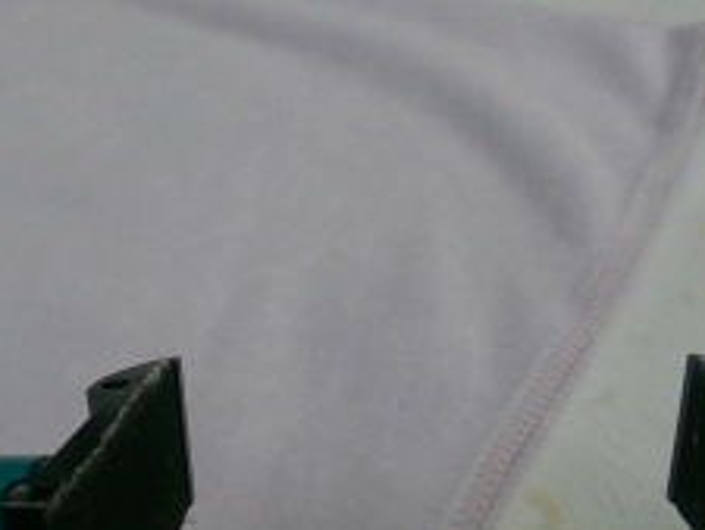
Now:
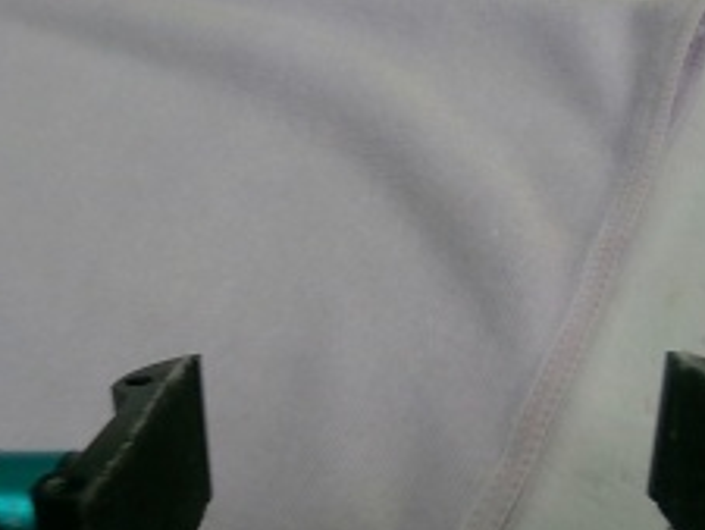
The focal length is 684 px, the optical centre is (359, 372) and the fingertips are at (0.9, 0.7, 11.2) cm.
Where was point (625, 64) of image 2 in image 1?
[664, 66]
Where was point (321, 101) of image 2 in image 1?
[413, 75]
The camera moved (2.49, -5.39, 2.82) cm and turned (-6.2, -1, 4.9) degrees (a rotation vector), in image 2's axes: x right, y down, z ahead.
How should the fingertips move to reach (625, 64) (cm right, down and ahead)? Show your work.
In image 1: (664, 66)
Lens distortion: small
Without the rotation = (664, 66) rotated by (6.2, 1, -4.9) degrees = (665, -59)
Disparity in y = -59 − 64 = -123 px
Pixels from centre = -59 − 372 = -431 px
Depth = (focal length × move down − pixels from centre × move ahead) ÷ disparity = (684 × (-5.39) − (-431) × 2.82) ÷ (-123) = (-3686.76 − (-1215.42)) ÷ (-123) = -2471.34 ÷ (-123) = 20.1 cm
Right of the camera = (x − centre x) × depth ÷ focal length = (625 − 359) × 20.1 ÷ 684 = 7.8 cm
Down from the camera = (y − centre y) × depth ÷ focal length = (64 − 372) × 20.1 ÷ 684 = -9.1 cm
From the fingertips = (right, down, depth) − fingertips = (7.8, -9.1, 20.1) − (0.9, 0.7, 11.2) = (6.9, -9.8, 8.9) cm
Is that point where the fingertips would close? no
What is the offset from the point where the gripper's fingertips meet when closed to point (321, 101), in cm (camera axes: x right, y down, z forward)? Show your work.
In image 1: (413, 75)
Lens distortion: small
Without the rotation = (413, 75) rotated by (6.2, 1, -4.9) degrees = (398, -22)
Disparity in y = -22 − 101 = -123 px
Pixels from centre = -22 − 372 = -394 px
Depth = (focal length × move down − pixels from centre × move ahead) ÷ disparity = (684 × (-5.39) − (-394) × 2.82) ÷ (-123) = (-3686.76 − (-1111.08)) ÷ (-123) = -2575.68 ÷ (-123) = 20.9 cm
Right of the camera = (x − centre x) × depth ÷ focal length = (321 − 359) × 20.9 ÷ 684 = -1.2 cm
Down from the camera = (y − centre y) × depth ÷ focal length = (101 − 372) × 20.9 ÷ 684 = -8.3 cm
From the fingertips = (right, down, depth) − fingertips = (-1.2, -8.3, 20.9) − (0.9, 0.7, 11.2) = (-2.1, -9.0, 9.7) cm
Is that point where the fingertips would close? no
